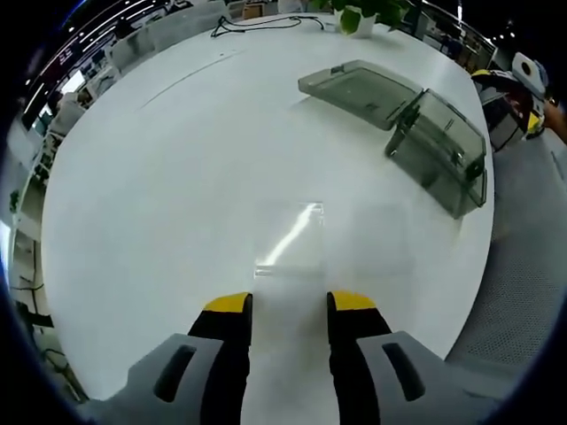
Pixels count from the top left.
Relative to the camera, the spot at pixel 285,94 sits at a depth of 21.3 cm.
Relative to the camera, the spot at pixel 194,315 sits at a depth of 11.5 cm.
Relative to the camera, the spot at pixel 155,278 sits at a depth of 12.4 cm.
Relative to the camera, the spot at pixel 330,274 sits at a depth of 12.8 cm.
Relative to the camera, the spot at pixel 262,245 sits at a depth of 13.7 cm.
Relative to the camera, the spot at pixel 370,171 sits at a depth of 16.3 cm.
